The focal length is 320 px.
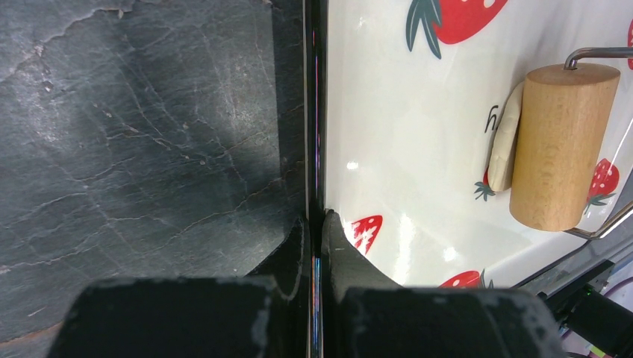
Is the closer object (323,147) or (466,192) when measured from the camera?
(323,147)

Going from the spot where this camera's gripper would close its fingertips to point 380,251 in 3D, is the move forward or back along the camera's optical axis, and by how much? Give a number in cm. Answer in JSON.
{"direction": "forward", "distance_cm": 3.9}

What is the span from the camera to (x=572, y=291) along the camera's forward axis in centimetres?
42.0

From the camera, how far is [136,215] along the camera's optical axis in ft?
0.373

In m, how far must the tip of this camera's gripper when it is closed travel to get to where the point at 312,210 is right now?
0.009

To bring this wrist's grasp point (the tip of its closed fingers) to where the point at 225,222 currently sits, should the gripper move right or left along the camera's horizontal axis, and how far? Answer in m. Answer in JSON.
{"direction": "left", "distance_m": 0.038}

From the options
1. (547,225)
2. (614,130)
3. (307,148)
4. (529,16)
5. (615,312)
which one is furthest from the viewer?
(615,312)

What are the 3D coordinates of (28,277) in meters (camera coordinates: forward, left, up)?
(0.105, 0.096, -0.032)

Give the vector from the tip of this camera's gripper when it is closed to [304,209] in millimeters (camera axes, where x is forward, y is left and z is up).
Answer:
(1, 6, 5)

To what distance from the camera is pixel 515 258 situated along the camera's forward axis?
29.4cm

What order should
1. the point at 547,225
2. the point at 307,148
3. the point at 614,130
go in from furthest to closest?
the point at 614,130 > the point at 547,225 > the point at 307,148

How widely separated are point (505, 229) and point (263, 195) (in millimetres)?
214

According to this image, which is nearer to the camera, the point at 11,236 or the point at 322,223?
the point at 11,236

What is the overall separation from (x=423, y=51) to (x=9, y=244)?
167 millimetres

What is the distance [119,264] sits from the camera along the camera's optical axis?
11.8 cm

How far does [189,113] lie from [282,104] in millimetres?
34

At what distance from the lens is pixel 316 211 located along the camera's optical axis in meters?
0.142

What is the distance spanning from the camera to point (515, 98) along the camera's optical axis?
0.185m

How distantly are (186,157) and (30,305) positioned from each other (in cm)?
7.1

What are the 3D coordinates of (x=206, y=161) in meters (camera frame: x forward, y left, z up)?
(0.119, 0.042, 0.007)

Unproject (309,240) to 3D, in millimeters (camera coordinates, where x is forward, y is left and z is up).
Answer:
(112, 4, -21)

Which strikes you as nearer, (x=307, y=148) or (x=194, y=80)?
(x=194, y=80)

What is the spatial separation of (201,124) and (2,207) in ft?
0.202

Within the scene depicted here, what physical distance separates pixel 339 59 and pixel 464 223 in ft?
0.510

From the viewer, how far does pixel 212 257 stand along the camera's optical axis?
0.448ft

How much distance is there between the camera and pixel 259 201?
13.7 cm

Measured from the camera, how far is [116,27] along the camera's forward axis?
0.090 m
